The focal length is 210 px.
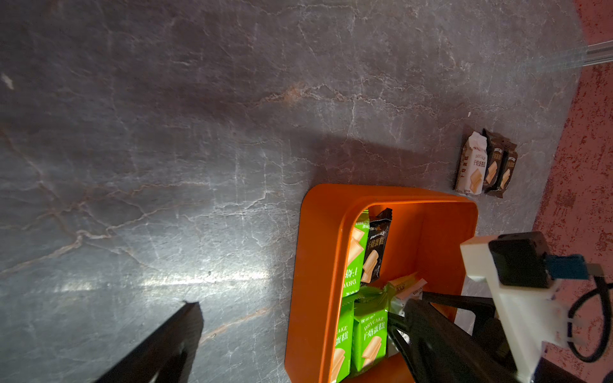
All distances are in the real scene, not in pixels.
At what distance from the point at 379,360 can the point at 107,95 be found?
311 mm

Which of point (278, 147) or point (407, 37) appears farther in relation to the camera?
point (407, 37)

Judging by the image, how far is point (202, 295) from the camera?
15.6cm

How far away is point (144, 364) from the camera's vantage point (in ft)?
0.209

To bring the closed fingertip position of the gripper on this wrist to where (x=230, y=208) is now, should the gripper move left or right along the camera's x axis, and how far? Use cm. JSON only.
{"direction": "left", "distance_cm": 5.3}

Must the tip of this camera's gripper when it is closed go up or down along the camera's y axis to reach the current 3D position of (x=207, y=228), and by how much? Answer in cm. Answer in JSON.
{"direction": "up", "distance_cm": 2.6}

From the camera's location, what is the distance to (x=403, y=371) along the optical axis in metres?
0.234

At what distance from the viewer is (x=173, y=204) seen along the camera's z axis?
137 millimetres

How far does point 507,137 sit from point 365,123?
13.55 inches

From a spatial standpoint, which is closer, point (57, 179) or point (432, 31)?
point (57, 179)

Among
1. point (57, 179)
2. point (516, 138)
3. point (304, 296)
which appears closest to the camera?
point (57, 179)

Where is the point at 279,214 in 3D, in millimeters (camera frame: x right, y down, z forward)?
(-20, 19, 177)

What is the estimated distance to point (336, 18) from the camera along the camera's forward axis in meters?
0.171

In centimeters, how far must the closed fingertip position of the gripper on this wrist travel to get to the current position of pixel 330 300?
6.0

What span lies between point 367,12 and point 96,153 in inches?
8.62

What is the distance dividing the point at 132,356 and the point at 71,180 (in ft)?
0.321

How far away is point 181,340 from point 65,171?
0.102m

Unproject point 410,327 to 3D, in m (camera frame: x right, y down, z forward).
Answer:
(0.047, 0.057, 0.095)

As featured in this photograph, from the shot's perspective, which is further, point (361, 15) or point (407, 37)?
point (407, 37)

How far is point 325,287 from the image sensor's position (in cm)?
15.2

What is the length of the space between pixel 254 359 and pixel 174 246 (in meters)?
0.122

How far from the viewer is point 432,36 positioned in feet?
0.761

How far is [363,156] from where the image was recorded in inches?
8.35

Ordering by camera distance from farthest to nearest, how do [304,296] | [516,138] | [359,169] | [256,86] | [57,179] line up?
[516,138] → [359,169] → [304,296] → [256,86] → [57,179]

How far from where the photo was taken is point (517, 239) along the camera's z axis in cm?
15.6

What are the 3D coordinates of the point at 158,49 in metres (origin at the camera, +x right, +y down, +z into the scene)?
(-0.081, -0.074, 0.120)

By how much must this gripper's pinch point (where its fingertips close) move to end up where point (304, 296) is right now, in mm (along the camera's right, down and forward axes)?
(0, 31, 80)
